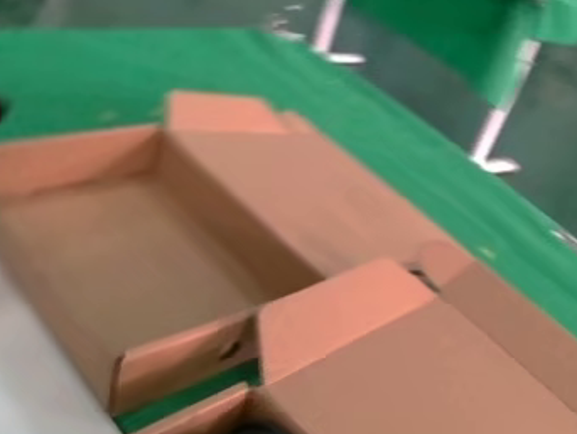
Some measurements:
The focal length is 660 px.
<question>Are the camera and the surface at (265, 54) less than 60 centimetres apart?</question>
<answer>no</answer>
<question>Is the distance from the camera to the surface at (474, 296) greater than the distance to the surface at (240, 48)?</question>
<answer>no</answer>
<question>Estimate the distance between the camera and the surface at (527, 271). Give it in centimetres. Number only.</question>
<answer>67.7</answer>
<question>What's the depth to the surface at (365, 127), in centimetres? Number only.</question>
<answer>86.7</answer>
